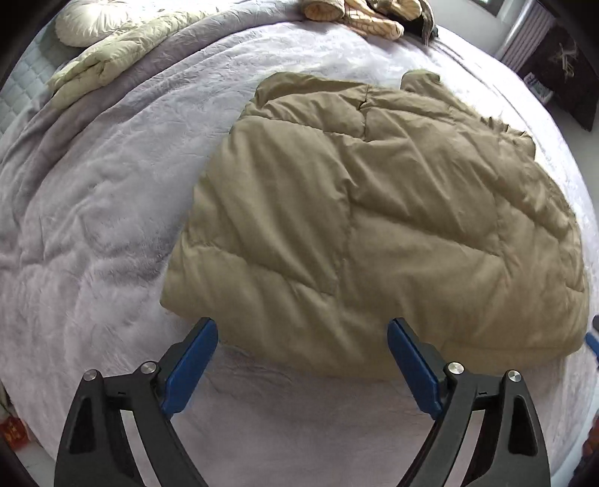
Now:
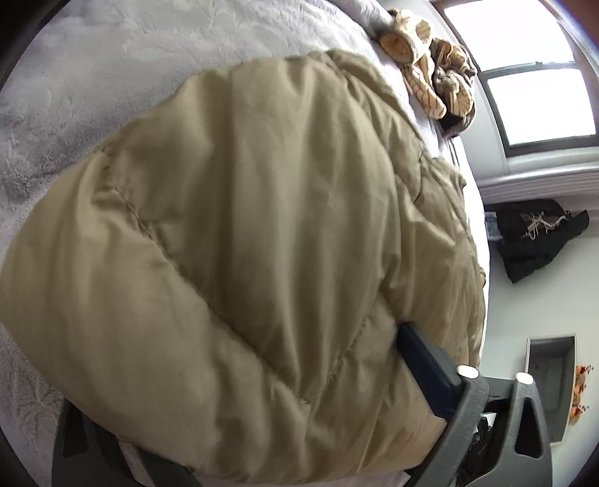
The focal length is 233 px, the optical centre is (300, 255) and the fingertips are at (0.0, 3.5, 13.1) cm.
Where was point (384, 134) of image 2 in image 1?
[309, 117]
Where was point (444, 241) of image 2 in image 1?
[393, 144]
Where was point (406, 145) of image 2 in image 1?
[330, 109]
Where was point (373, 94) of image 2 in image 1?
[291, 97]
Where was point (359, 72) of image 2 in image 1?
[278, 90]
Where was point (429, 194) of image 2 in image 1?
[372, 121]
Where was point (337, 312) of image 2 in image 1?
[315, 231]
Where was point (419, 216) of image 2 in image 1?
[359, 144]
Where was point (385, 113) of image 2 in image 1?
[305, 102]
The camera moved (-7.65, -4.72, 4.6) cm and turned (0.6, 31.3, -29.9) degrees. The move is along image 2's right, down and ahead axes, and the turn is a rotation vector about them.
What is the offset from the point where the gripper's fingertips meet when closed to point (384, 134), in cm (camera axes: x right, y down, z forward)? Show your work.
Match in image 1: (309, 117)
Lens distortion: noticeable, but triangulation still works here
Without the rotation = (309, 117) rotated by (-0.6, -31.3, 29.9) degrees = (254, 104)
Disparity in x = 254 - 384 = -130 px
Pixels from centre = 254 - 300 = -46 px
Depth = (focal length * move right - pixels from centre * move ahead) / disparity = (233 * (-7.65) - (-46) * 4.6) / (-130) = (-1782.45 - (-211.6)) / (-130) = -1570.85 / (-130) = 12.1 cm
Right of the camera ≈ 5.1 cm
Down from the camera ≈ -7.4 cm
Offset = (right, down, depth) - fingertips = (5.1, -7.4, 12.1) - (0.0, 3.5, 13.1) = (5.1, -10.9, -1.0) cm
Between the fingers? no
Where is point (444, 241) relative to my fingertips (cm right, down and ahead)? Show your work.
Match in image 1: (393, 144)
Lens distortion: noticeable, but triangulation still works here
Without the rotation = (393, 144) rotated by (-0.6, -31.3, 29.9) degrees = (303, 182)
Disparity in x = 303 - 444 = -141 px
Pixels from centre = 303 - 300 = 3 px
Depth = (focal length * move right - pixels from centre * move ahead) / disparity = (233 * (-7.65) - 3 * 4.6) / (-141) = (-1782.45 - 13.8) / (-141) = -1796.25 / (-141) = 12.7 cm
Right of the camera ≈ 9.2 cm
Down from the camera ≈ -0.9 cm
Offset = (right, down, depth) - fingertips = (9.2, -0.9, 12.7) - (0.0, 3.5, 13.1) = (9.2, -4.4, -0.4) cm
Between the fingers? no
